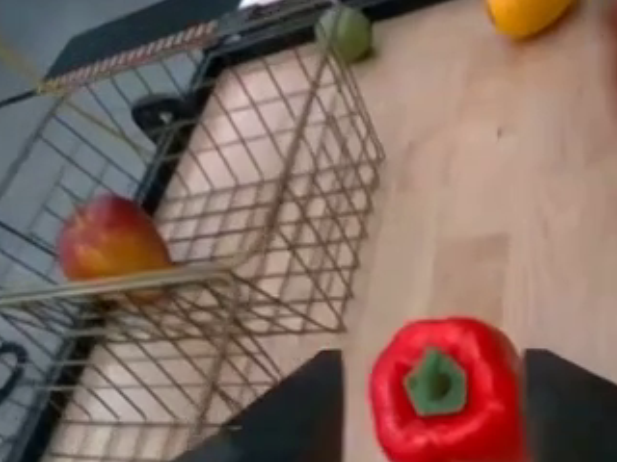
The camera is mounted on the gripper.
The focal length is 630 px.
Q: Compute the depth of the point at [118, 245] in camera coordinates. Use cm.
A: About 48.5 cm.
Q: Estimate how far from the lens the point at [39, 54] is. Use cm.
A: About 402.2 cm.
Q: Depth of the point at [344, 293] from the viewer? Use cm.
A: About 42.9 cm.
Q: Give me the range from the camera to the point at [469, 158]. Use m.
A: About 0.447 m.
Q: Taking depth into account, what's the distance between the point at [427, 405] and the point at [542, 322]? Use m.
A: About 0.111 m.
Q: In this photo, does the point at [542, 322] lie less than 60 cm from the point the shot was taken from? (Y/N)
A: Y.
